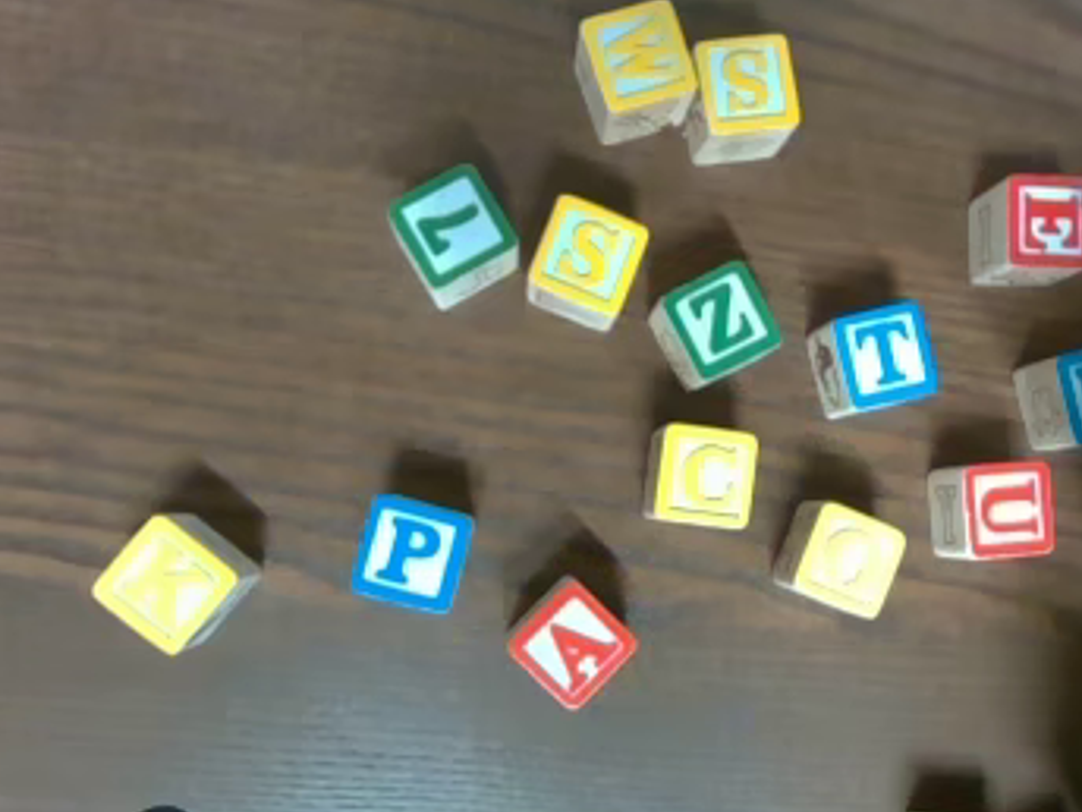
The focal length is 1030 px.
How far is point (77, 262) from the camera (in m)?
0.322
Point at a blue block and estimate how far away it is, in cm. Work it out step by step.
Position in the image: (413, 539)
Endpoints: (361, 541), (462, 566)
Size in the image = √((462 − 361)² + (566 − 541)²) = 104 px
Actual size ≈ 3.1 cm
Distance = focal length × actual size ÷ size in the image = 1030 × 3.1 ÷ 104 = 30.7 cm
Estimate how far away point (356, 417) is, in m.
0.334
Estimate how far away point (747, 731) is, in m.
0.352
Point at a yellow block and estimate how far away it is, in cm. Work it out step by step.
Position in the image: (706, 457)
Endpoints: (651, 469), (754, 482)
Size in the image = √((754 − 651)² + (482 − 469)²) = 104 px
Actual size ≈ 3.3 cm
Distance = focal length × actual size ÷ size in the image = 1030 × 3.3 ÷ 104 = 32.7 cm
